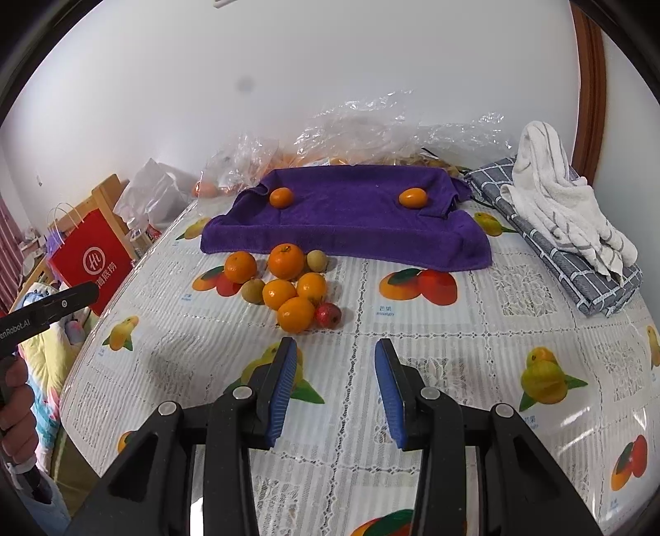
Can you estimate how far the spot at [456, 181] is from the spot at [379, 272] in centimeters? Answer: Measured point to point, the spot at [379, 272] and the spot at [456, 181] are 24.7 cm apart.
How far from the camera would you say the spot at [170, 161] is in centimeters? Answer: The distance between the lens and the spot at [170, 161] is 60.2 cm.
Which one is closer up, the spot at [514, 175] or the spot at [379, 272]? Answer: Of the spot at [514, 175] and the spot at [379, 272], the lower depth value goes to the spot at [379, 272].
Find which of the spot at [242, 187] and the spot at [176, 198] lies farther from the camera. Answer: Depth comparison of the spot at [242, 187] and the spot at [176, 198]: the farther is the spot at [176, 198].
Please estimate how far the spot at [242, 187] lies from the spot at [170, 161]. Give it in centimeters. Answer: In the real scene, the spot at [242, 187] and the spot at [170, 161] are separated by 38.8 cm, point to point.
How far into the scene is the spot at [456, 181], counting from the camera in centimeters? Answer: The camera sees the spot at [456, 181] at a depth of 37.7 cm.
